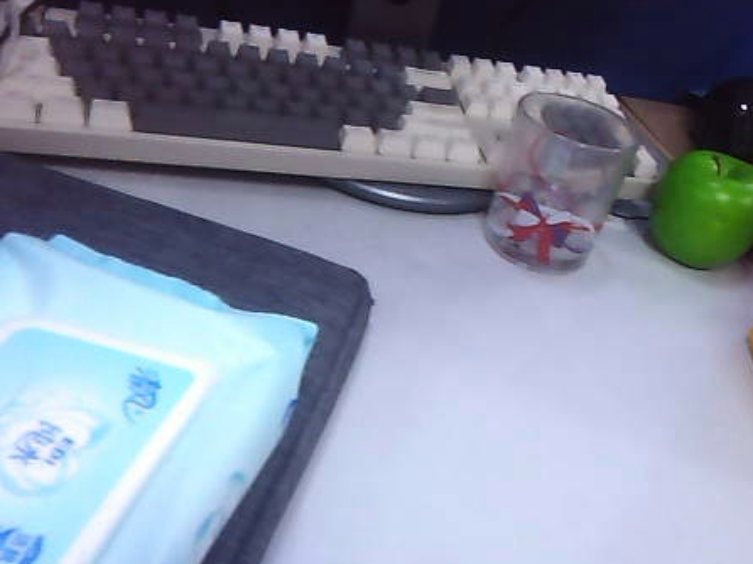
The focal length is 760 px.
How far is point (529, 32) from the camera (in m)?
0.648
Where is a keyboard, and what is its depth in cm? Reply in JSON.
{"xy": [119, 81], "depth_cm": 45.1}
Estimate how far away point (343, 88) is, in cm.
51.5
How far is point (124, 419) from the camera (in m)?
0.231
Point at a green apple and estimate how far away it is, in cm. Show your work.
Pixel: (713, 196)
Edge pixels: (688, 263), (730, 157)
Apparent span = sqrt((730 - 688)^2 + (263 - 157)^2) = 114 px
Real span ≈ 7.9 cm
Depth = focal length * real span / apparent span = 760 * 7.9 / 114 = 52.7 cm
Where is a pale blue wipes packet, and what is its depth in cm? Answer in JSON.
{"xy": [108, 407], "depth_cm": 23.2}
